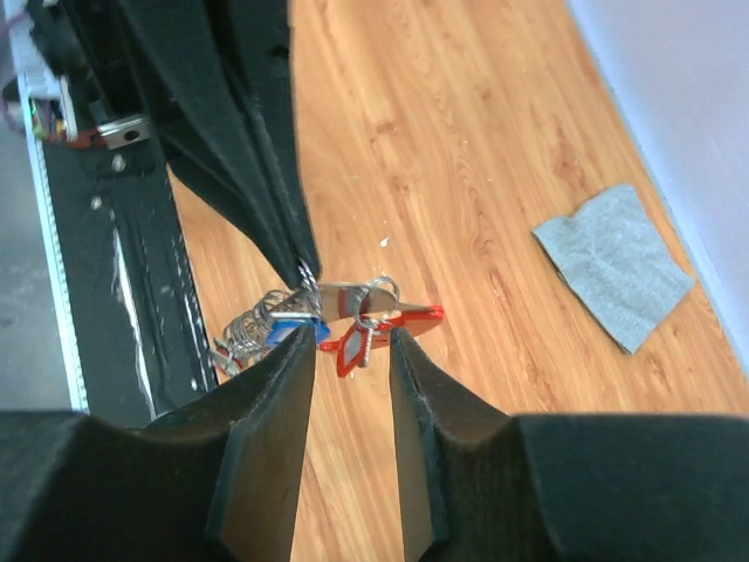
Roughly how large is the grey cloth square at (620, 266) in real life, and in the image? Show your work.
Physical size ≈ 19.2 cm
Endpoints: (582, 207), (657, 323)
Size in pixels = √((657 - 582)² + (323 - 207)²) = 138 px
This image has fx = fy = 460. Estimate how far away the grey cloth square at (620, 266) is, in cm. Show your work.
Depth = focal length × physical size / size in pixels = 460 × 19.2 / 138 = 64.0 cm
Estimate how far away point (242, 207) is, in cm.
18.5
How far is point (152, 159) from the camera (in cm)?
51.1
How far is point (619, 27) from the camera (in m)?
0.743
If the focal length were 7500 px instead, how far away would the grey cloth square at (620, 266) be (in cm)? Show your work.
Depth = focal length × physical size / size in pixels = 7500 × 19.2 / 138 = 1043.5 cm
